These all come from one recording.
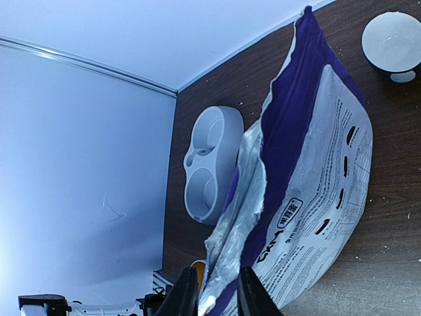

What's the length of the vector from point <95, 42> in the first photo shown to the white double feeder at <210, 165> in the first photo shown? 22.3 in
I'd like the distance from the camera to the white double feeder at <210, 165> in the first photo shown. 20.5 in
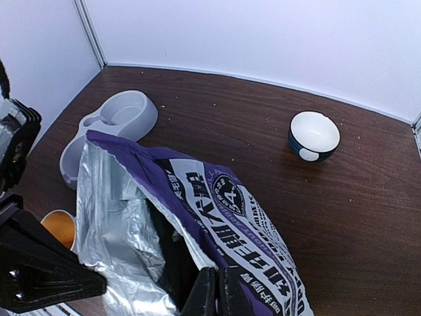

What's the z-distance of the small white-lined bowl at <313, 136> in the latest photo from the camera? 18.4 in
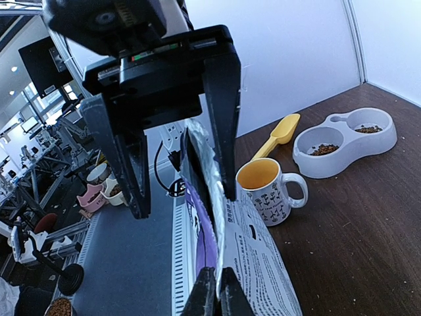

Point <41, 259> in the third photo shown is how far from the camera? 17.4 in
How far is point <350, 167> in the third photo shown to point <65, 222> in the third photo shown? 127.8 in
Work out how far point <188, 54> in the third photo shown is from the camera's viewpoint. 4.6 in
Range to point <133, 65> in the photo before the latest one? 29.4 in
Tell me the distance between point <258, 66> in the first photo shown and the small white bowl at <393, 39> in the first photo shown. 13.3 in
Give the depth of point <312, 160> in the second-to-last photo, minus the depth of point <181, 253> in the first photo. -8.5 in
